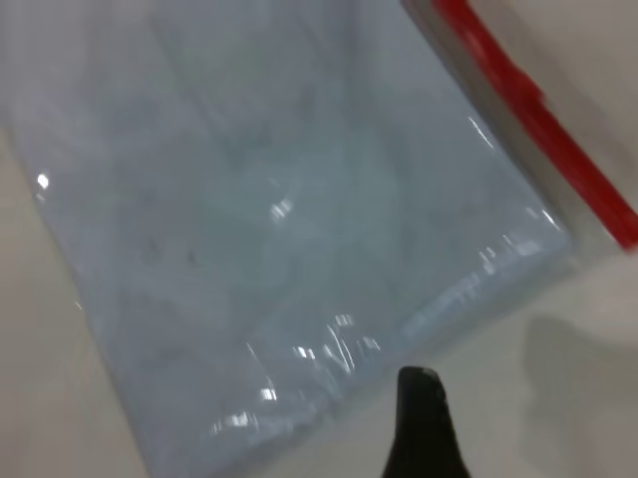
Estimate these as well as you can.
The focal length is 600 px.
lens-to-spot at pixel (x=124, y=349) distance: 280 millimetres
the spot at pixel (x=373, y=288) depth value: 224 millimetres
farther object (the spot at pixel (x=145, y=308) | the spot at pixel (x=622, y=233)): the spot at pixel (x=145, y=308)
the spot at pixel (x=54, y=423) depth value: 304 millimetres
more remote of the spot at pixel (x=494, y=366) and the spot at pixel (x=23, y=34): the spot at pixel (x=23, y=34)
